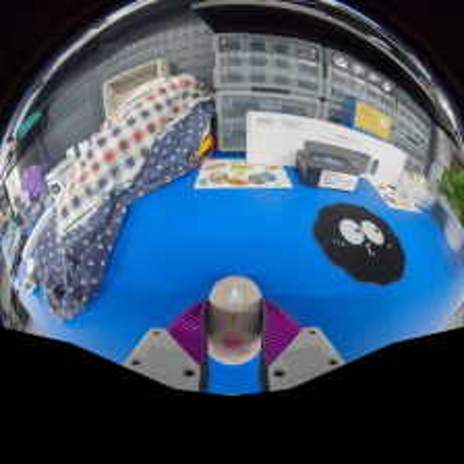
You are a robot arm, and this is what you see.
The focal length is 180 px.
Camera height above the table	207 millimeters
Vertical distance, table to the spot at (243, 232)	0 millimeters
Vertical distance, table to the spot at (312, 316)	0 millimeters
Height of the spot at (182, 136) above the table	97 millimeters
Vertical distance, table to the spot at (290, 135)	93 millimeters
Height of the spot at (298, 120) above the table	134 millimeters
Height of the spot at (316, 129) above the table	118 millimeters
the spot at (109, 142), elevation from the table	147 millimeters
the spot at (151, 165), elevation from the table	60 millimeters
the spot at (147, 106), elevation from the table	192 millimeters
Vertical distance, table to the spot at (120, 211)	21 millimeters
